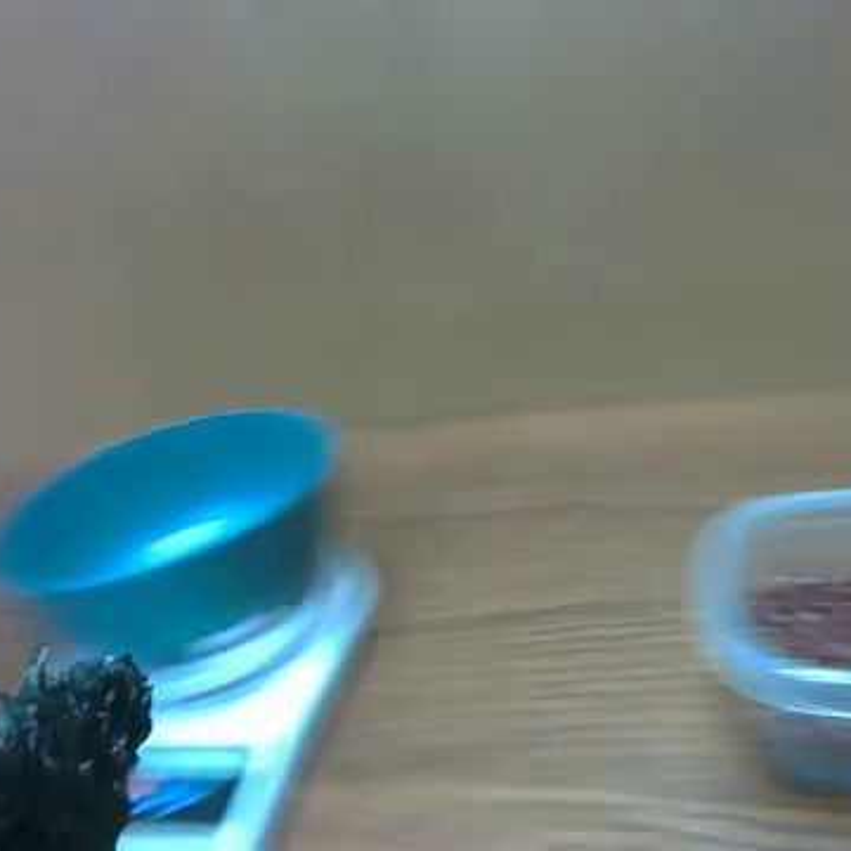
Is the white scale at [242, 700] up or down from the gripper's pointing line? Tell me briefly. The gripper should go down.
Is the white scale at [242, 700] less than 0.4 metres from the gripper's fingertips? Yep.
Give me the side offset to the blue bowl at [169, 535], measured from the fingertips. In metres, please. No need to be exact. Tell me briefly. 0.21 metres to the left, roughly.
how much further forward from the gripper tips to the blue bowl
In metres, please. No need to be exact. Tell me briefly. Around 0.31 metres forward.
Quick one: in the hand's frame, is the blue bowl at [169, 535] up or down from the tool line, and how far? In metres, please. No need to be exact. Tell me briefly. Move 0.18 metres down.
